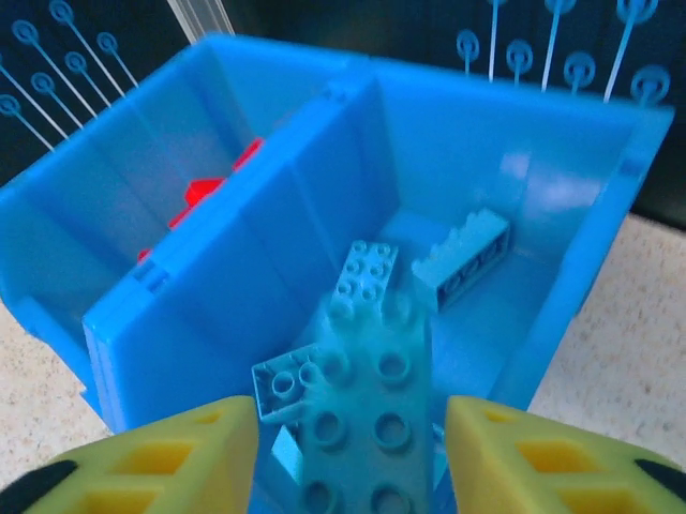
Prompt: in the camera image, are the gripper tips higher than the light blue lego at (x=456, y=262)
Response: no

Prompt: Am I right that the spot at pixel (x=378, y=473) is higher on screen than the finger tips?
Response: no

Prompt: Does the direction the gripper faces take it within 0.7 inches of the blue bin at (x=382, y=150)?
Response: no

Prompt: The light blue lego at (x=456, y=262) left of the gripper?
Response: no

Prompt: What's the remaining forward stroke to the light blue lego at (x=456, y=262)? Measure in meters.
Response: around 0.149 meters

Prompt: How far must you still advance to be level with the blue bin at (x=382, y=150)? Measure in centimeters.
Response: around 20.1 centimeters

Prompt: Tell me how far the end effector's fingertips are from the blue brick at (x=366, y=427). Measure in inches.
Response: around 0.4 inches

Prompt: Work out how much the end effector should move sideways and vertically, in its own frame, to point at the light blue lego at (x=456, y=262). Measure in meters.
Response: 0.062 meters to the right, 0.036 meters down

